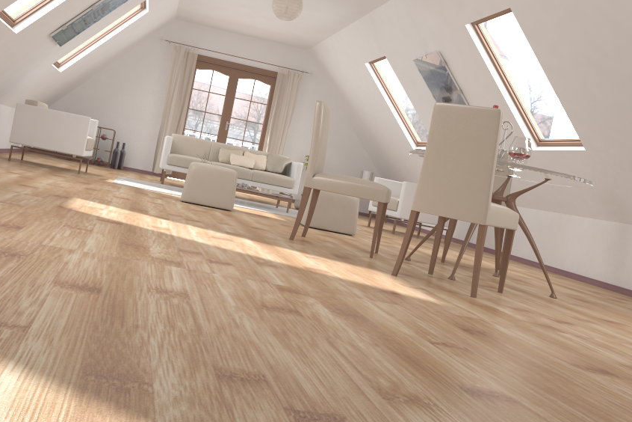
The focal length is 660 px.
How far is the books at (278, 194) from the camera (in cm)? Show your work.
Endpoints: (265, 192), (289, 195)
Physical size ≈ 29.3 cm
Size in the image = sqrt((289 - 265)^2 + (195 - 192)^2) = 24 px
Depth = focal length * physical size / size in the image = 660 * 29.3 / 24 = 805.8 cm
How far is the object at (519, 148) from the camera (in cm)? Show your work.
Endpoints: (519, 136), (519, 163)
Physical size ≈ 16.9 cm
Size in the image = 163 - 136 = 27 px
Depth = focal length * physical size / size in the image = 660 * 16.9 / 27 = 413.1 cm
